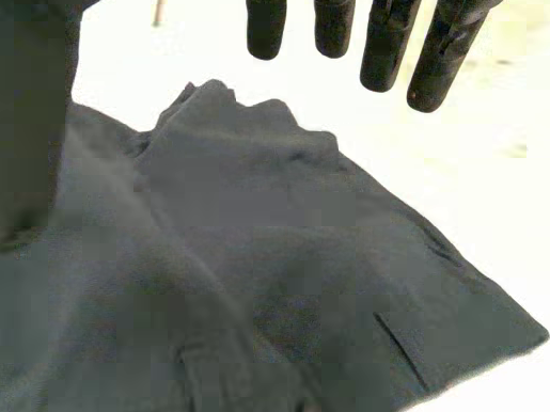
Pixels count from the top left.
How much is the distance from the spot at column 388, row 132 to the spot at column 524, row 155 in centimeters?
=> Approximately 19.4 centimetres.
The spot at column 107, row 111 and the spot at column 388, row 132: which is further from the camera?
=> The spot at column 388, row 132.
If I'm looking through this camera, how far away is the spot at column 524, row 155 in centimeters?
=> Approximately 58.6 centimetres.
